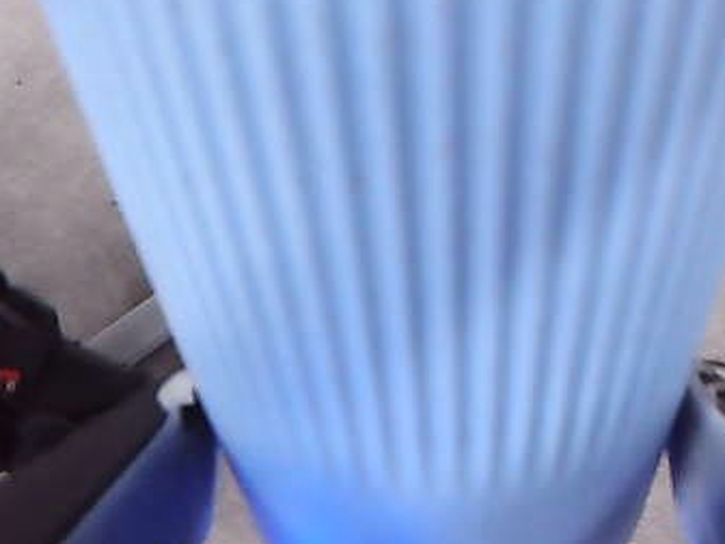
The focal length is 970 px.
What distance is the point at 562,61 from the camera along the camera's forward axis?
62mm

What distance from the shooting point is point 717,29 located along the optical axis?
0.06 m

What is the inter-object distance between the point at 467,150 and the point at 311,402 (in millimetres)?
33

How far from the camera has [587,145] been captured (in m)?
0.07

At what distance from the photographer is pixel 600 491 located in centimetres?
10.6

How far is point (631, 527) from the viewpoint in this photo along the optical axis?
12.6 cm

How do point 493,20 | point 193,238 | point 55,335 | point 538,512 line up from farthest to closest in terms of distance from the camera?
point 55,335
point 538,512
point 193,238
point 493,20

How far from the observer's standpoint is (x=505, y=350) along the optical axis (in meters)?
0.08

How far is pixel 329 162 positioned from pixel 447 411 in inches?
1.16

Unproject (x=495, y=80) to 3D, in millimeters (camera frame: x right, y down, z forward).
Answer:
(9, -13, 62)

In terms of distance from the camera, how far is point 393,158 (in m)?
0.07

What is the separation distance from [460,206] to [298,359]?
0.02m

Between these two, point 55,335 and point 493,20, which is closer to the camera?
point 493,20

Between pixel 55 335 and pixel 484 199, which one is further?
pixel 55 335

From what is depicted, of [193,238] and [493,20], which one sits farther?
[193,238]

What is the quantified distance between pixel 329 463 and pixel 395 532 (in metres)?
0.01

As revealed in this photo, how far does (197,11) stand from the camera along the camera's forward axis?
0.204ft

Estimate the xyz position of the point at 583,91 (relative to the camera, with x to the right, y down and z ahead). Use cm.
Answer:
(1.5, -1.2, 6.4)

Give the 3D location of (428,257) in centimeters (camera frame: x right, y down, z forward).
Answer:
(0.5, -0.1, 7.4)

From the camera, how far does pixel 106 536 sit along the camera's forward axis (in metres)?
0.09

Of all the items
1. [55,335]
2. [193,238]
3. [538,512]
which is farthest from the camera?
[55,335]

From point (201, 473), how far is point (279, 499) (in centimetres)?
1.3
